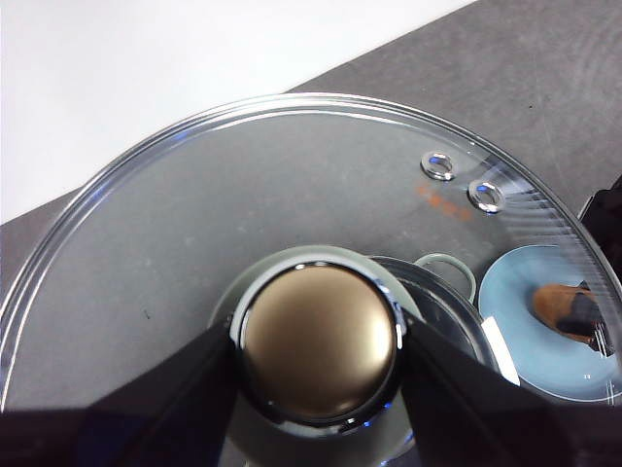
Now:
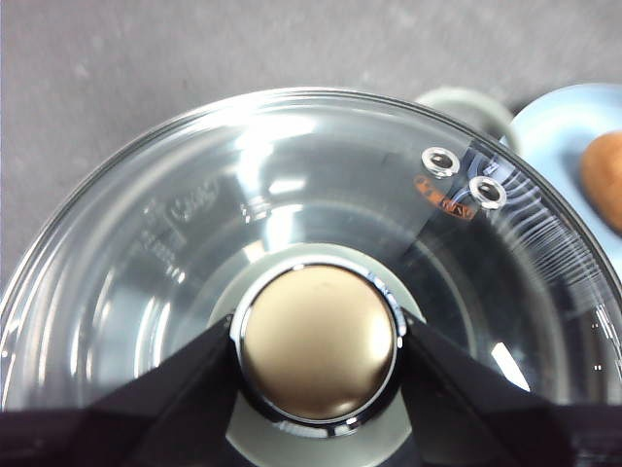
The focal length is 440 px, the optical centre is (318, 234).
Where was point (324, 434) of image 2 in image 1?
moved
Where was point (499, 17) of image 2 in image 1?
hidden
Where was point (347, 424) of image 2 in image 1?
moved
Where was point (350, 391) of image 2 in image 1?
moved
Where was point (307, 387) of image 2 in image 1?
moved
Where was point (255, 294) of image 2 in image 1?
moved
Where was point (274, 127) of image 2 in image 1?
hidden
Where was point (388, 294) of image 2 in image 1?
moved
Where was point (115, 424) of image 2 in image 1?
on the gripper
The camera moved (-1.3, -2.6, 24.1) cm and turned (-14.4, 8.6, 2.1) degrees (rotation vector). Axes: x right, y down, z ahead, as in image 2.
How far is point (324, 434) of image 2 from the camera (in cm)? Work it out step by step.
Match in image 1: it moved, so can't triangulate
Estimated depth: about 9.9 cm
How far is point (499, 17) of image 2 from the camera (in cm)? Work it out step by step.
Match in image 1: hidden, so can't triangulate
Estimated depth: about 41.2 cm
